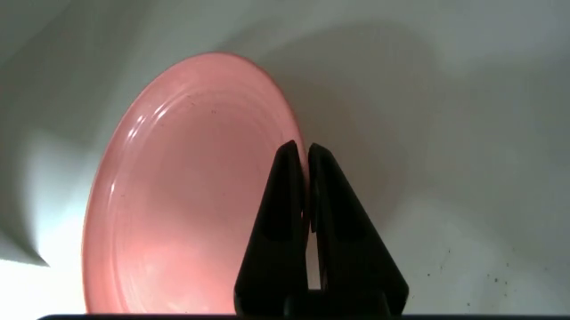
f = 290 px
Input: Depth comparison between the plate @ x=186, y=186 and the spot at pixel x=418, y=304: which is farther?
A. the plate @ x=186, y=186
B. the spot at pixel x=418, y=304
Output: A. the plate @ x=186, y=186
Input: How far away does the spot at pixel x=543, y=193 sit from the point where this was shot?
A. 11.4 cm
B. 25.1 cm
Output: A. 11.4 cm
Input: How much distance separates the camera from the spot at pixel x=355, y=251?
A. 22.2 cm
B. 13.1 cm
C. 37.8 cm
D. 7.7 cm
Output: D. 7.7 cm
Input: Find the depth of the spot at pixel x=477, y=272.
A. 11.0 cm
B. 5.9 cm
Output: A. 11.0 cm
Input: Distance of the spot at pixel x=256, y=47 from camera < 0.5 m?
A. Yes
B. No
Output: A. Yes
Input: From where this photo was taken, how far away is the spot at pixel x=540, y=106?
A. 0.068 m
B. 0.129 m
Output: B. 0.129 m
